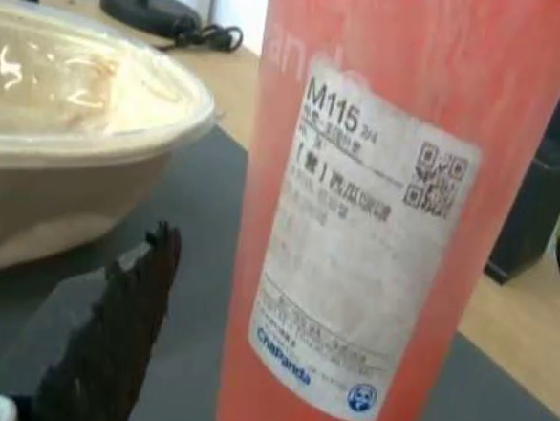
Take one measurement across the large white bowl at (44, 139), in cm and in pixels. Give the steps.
Actual span ≈ 13.3 cm
Opposite edges: (44, 8), (44, 255)
Span in pixels = 255 - 8 = 247 px
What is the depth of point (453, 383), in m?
0.287
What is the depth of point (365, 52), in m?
0.090
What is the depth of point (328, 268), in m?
0.107
